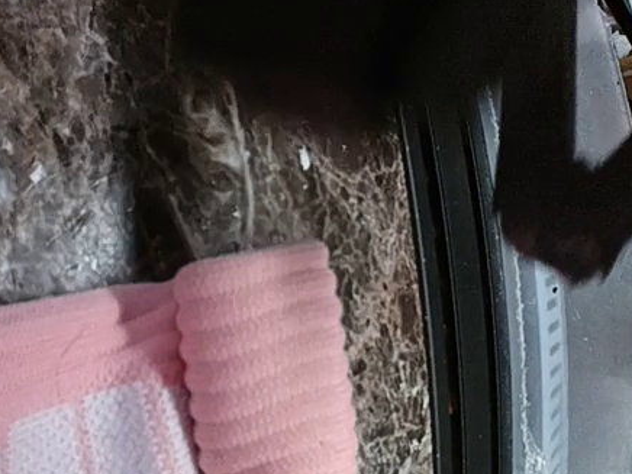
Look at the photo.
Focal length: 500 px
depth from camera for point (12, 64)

Looks like 2.9 inches.

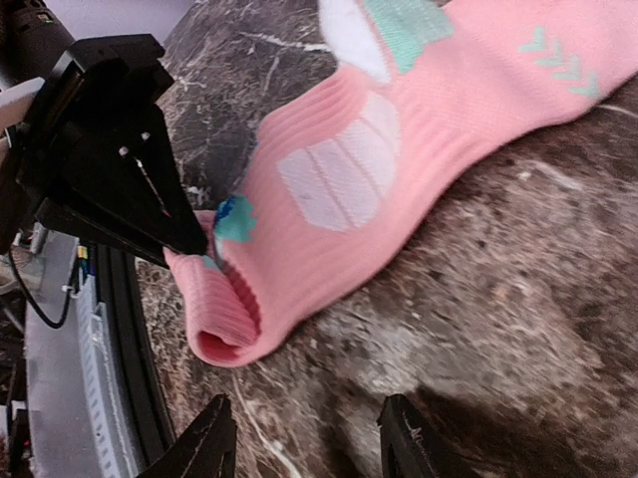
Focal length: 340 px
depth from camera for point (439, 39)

Looks like 4.0 inches.

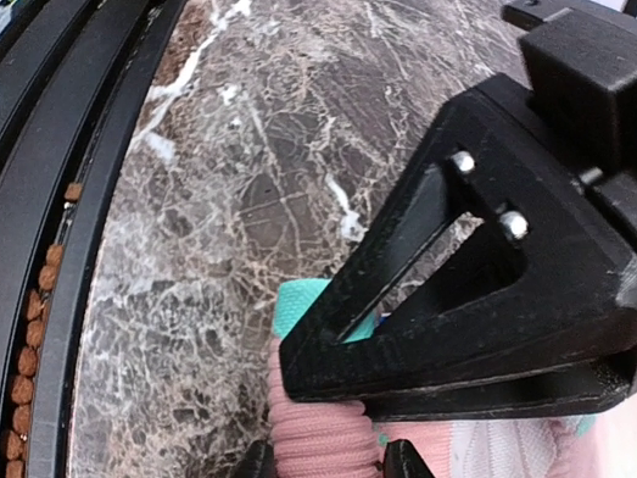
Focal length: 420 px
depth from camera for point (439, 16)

Looks like 11.5 inches.

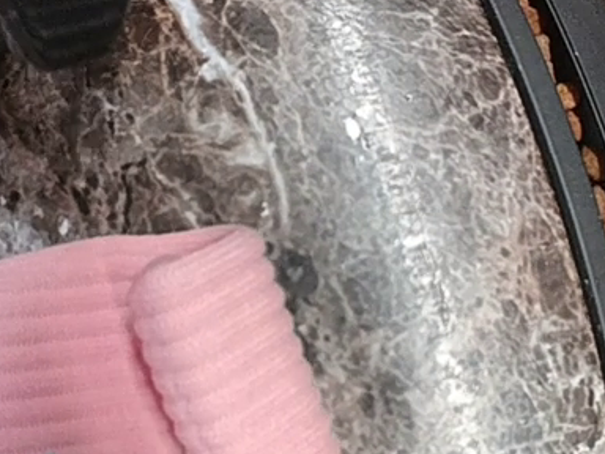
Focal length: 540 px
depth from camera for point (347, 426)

Looks like 4.0 inches.

